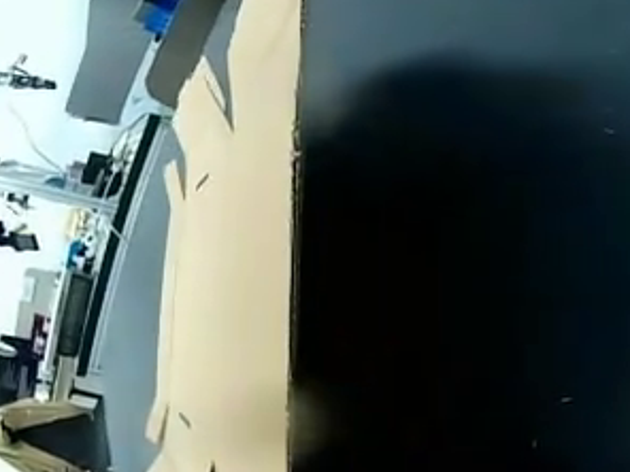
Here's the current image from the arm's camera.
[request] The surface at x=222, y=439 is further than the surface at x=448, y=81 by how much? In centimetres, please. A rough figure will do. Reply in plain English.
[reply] Relative to the camera, the surface at x=222, y=439 is deeper than the surface at x=448, y=81 by 6 centimeters.
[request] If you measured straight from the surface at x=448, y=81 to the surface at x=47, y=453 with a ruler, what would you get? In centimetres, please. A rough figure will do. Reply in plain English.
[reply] In the real scene, the surface at x=448, y=81 and the surface at x=47, y=453 are separated by 302 centimeters, point to point.
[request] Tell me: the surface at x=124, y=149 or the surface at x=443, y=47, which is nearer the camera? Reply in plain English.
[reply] Measured from the camera, the closer of the surface at x=124, y=149 and the surface at x=443, y=47 is the surface at x=443, y=47.
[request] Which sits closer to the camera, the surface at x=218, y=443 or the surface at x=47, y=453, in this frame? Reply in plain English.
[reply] Between the surface at x=218, y=443 and the surface at x=47, y=453, the one more in the foreground is the surface at x=218, y=443.
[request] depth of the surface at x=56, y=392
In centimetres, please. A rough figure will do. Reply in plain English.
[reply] Seen from the camera, the surface at x=56, y=392 lies at a depth of 263 centimeters.
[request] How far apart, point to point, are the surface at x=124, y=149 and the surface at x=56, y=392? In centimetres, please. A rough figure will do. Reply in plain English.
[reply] The actual distance between the surface at x=124, y=149 and the surface at x=56, y=392 is close to 196 centimeters.
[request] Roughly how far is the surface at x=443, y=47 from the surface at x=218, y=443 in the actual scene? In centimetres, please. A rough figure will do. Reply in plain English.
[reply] The straight-line distance between the surface at x=443, y=47 and the surface at x=218, y=443 is 27 centimeters.
